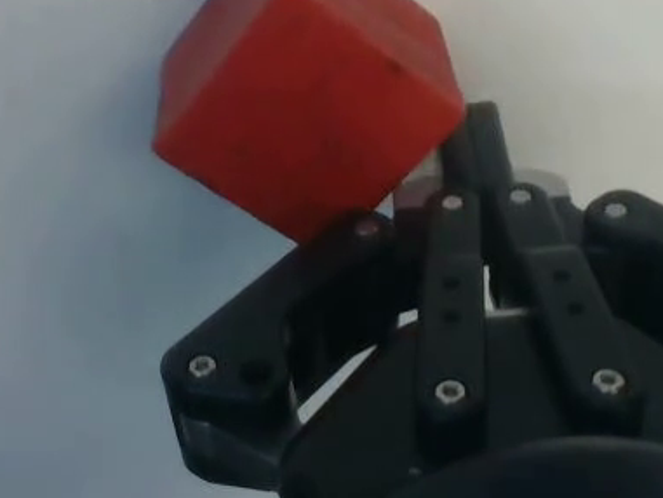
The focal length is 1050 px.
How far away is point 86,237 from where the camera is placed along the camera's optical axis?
29.8 centimetres

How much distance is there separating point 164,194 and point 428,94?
4.56 inches

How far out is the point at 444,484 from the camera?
0.122m

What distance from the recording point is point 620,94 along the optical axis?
0.280m

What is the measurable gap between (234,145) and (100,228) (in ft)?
0.356

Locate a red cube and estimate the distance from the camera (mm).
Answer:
[305,72], 191 mm

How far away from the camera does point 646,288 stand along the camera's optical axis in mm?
185

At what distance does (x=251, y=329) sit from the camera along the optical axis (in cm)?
17.0

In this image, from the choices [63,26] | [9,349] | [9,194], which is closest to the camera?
[63,26]

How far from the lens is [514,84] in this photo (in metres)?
0.276

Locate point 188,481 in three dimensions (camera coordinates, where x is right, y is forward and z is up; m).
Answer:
(-0.049, 0.360, -0.080)

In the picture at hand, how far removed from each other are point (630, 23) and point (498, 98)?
0.037 meters

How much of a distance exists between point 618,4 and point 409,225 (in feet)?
0.344

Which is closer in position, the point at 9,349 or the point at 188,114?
the point at 188,114

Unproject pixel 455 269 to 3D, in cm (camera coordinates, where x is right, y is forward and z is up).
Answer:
(2.0, 16.8, -0.3)

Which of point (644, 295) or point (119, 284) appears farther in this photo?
point (119, 284)

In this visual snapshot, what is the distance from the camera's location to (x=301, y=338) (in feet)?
0.590

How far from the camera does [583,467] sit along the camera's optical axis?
0.391 feet
